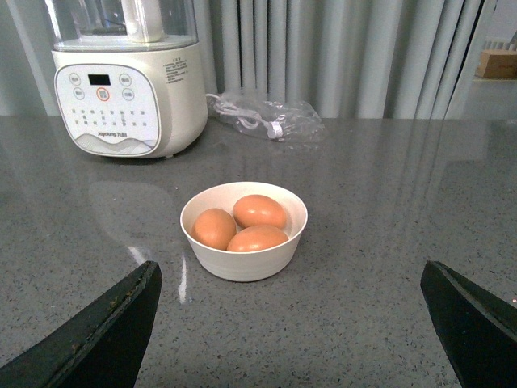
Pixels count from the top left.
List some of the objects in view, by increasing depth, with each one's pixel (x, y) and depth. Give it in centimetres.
- white bowl: [256, 266]; 27.0 cm
- brown egg: [262, 237]; 27.6 cm
- brown egg: [213, 228]; 29.2 cm
- brown egg: [249, 211]; 32.4 cm
- white kitchen appliance: [129, 79]; 42.4 cm
- white cable: [250, 120]; 64.3 cm
- clear plastic bag: [249, 111]; 64.6 cm
- white curtain: [406, 59]; 65.2 cm

